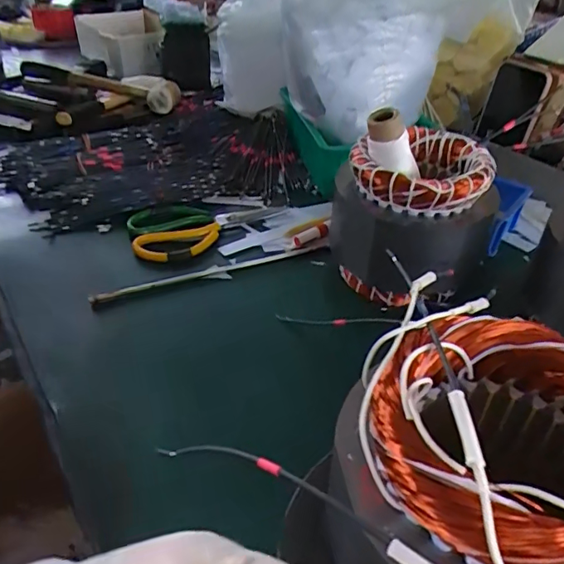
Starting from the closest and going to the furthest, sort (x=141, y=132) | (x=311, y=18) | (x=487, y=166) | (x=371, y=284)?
(x=487, y=166)
(x=371, y=284)
(x=311, y=18)
(x=141, y=132)

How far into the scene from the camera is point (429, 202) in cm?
44.2

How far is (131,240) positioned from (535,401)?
453mm

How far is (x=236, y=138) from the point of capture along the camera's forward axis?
769 mm

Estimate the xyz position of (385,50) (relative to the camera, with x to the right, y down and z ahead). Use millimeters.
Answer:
(134, -302, 673)

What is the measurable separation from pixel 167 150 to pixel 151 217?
146 millimetres

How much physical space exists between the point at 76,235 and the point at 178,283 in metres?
0.161

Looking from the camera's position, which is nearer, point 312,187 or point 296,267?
point 296,267

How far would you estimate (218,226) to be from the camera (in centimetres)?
61.5

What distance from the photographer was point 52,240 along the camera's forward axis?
1.985ft

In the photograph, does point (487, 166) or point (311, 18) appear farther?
point (311, 18)

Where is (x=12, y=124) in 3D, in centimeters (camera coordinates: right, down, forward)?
(-42.8, -24.9, 82.0)

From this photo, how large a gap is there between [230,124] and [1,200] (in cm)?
34.5

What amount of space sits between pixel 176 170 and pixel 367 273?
32.0cm

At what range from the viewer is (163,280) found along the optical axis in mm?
538

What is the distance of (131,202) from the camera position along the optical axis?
63.3 centimetres

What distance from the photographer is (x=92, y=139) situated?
29.90 inches

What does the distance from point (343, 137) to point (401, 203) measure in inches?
9.69

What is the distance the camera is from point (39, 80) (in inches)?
35.50

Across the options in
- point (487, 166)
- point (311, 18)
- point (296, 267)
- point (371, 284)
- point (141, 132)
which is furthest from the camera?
point (141, 132)

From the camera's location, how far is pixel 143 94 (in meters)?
0.847

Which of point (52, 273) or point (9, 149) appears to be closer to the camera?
point (52, 273)

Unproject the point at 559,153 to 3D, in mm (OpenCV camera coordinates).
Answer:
(352, -162, 657)
